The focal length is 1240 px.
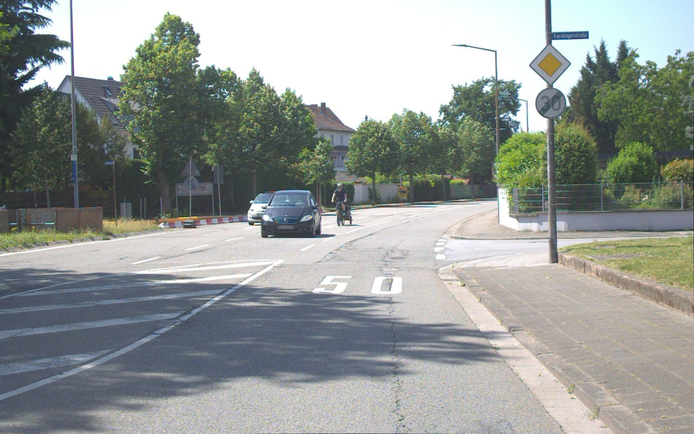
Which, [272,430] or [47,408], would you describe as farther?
[47,408]

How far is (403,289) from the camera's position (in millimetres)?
20796

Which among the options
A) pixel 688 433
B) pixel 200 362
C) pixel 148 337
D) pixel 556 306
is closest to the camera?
pixel 688 433

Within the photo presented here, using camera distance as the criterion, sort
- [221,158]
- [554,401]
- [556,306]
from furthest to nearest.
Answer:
[221,158] > [556,306] > [554,401]

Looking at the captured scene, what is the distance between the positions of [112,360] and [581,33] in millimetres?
14774

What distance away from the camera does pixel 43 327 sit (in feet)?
47.1

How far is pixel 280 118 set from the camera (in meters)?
78.0

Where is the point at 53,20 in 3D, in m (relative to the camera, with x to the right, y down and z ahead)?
(-14.87, -9.75, 63.15)

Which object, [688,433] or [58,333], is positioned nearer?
[688,433]

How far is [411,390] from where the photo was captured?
32.5ft

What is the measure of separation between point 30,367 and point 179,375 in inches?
54.3

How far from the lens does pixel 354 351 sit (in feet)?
40.2

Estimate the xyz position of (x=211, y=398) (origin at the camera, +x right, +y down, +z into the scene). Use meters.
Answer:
(-1.01, 1.40, 9.39)

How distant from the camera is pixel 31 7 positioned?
207 ft

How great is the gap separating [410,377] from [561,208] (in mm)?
31960

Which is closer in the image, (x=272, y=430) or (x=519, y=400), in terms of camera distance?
(x=272, y=430)

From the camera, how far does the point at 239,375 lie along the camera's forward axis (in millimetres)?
10619

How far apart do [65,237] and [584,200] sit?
16563 millimetres

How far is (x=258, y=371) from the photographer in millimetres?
10922

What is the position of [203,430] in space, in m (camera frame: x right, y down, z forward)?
(-0.92, 1.42, 8.11)

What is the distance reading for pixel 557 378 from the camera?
10.7m

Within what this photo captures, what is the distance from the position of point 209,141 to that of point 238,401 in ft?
197

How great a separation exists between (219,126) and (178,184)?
3945 mm
